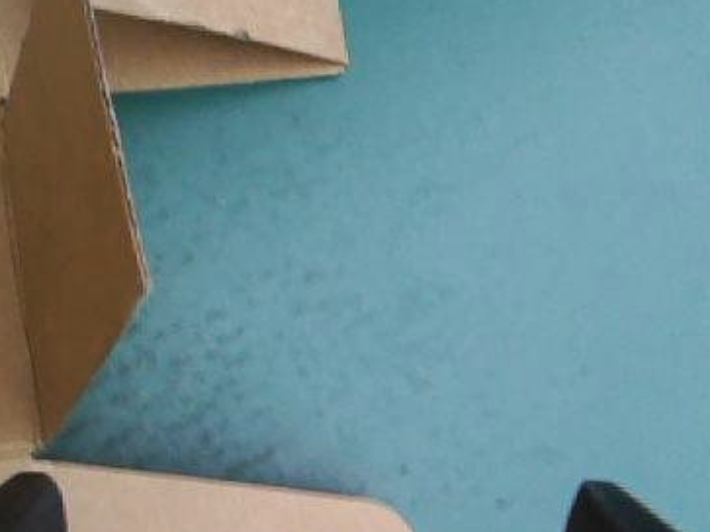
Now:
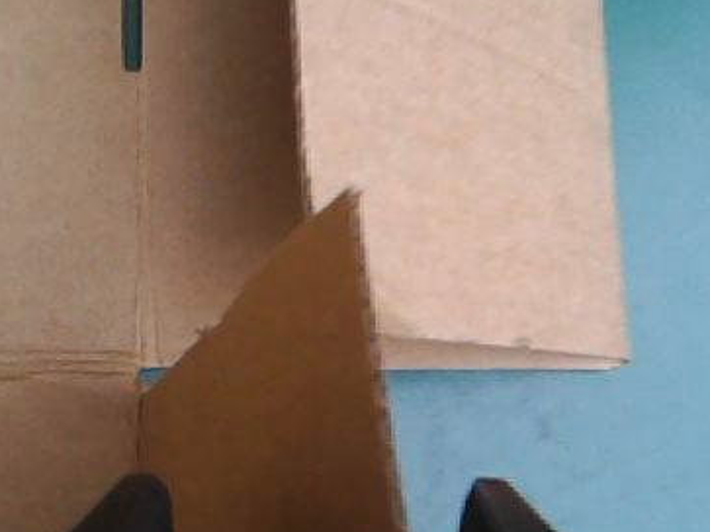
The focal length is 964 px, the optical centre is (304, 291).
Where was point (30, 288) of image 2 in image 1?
out of view
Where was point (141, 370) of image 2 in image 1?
[1, 104]
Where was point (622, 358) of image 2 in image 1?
[341, 61]
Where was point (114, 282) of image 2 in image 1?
out of view
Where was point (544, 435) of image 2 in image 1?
[300, 128]
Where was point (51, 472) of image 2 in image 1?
out of view
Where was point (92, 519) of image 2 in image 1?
on the gripper
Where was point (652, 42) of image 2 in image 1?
out of view
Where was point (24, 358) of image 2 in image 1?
out of view
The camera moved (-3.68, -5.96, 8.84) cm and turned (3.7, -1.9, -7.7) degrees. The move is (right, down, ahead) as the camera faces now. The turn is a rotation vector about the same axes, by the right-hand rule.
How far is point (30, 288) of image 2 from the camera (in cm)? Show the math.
Same point in image 1: out of view, so can't triangulate
Estimated depth ≈ 18.3 cm
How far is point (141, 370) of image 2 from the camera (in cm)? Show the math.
Same point in image 1: (1, 104)
Lens distortion: small
Corrected for the turn = (1, 104) rotated by (-3.7, 1.9, 7.7) degrees = (62, 133)
Parallax in y = 133 − 370 = -237 px
Pixels from centre = 133 − 291 = -158 px
Depth = (focal length × move down − pixels from centre × move ahead) / parallax = (964 × (-5.96) − (-158) × 8.84) / (-237) = (-5745.44 − (-1396.72)) / (-237) = -4348.72 / (-237) = 18.3 cm
